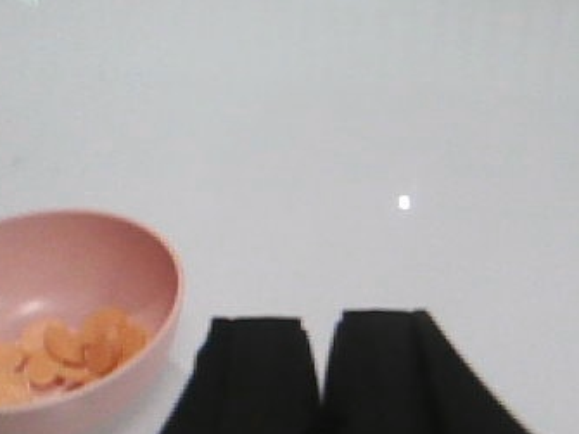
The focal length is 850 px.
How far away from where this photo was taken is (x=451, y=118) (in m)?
0.638

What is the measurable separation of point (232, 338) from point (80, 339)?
33.8 centimetres

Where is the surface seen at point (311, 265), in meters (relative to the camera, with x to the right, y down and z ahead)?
(0.013, 0.028, 0.498)

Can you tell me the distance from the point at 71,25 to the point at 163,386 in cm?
46.5

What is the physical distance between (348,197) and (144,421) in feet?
0.689

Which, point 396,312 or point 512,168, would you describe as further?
point 512,168

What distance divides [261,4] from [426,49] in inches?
7.07

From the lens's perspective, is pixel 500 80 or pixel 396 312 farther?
pixel 500 80

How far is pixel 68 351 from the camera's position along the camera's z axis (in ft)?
1.375

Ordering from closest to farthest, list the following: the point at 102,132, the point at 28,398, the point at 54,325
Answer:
the point at 28,398, the point at 54,325, the point at 102,132

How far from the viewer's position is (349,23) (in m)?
0.784

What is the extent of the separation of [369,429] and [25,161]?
1.755 ft

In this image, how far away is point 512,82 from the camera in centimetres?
68.4

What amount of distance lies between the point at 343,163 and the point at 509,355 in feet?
0.642

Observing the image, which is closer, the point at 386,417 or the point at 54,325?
the point at 386,417

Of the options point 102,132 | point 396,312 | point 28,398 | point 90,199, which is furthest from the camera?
point 102,132

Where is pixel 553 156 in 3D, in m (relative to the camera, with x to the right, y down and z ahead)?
(0.185, -0.042, 0.593)

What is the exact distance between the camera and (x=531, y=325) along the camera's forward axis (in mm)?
459

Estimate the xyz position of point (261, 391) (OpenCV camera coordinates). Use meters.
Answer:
(-0.003, 0.020, 0.099)

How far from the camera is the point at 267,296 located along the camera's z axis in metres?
0.476

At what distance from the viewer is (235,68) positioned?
0.706 m

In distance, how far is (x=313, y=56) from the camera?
28.52 inches

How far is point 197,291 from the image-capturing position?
47.9 centimetres
